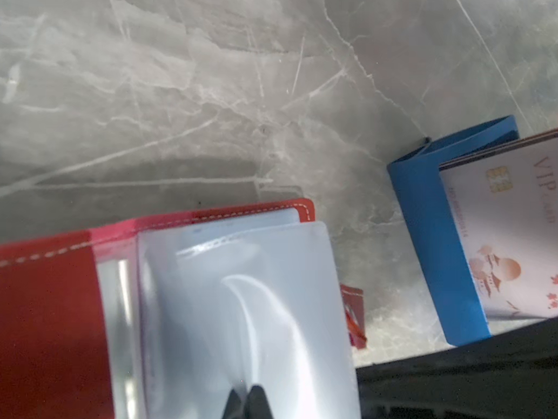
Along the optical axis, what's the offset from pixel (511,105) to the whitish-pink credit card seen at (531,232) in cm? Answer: about -10.6 centimetres
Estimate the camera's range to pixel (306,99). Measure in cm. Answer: about 16.4 centimetres
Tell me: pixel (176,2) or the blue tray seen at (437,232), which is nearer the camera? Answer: pixel (176,2)
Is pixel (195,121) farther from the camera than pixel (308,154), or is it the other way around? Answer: pixel (308,154)
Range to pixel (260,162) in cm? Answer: about 14.7 centimetres
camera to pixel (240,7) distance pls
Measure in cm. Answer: about 14.6 centimetres
